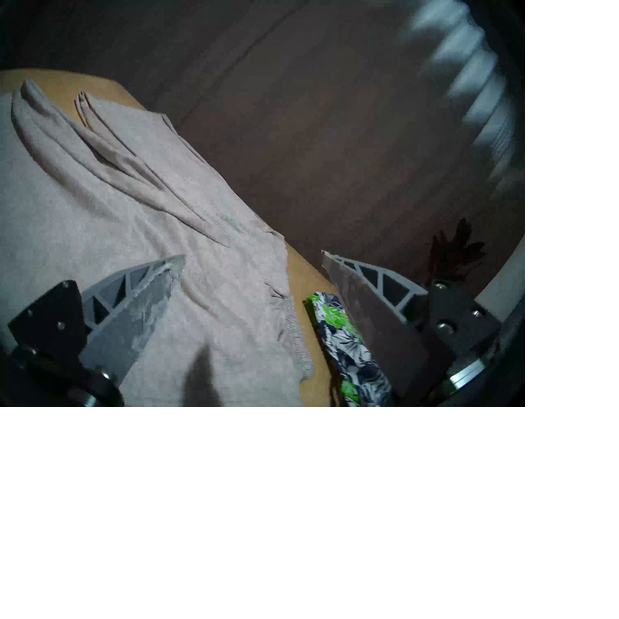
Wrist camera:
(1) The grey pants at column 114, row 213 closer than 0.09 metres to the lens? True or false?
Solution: False
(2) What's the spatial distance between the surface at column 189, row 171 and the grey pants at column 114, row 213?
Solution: 0.225 metres
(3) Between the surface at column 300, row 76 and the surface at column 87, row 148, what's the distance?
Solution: 0.949 metres
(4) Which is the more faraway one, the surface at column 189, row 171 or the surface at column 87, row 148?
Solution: The surface at column 189, row 171
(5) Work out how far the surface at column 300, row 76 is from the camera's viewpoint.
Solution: 0.882 metres
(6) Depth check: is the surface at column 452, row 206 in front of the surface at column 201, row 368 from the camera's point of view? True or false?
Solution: False
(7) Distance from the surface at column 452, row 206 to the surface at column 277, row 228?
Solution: 1.217 metres
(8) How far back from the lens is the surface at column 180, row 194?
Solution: 0.292 metres
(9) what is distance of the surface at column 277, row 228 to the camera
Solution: 1.138 metres
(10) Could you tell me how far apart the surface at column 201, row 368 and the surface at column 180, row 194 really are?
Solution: 0.221 metres
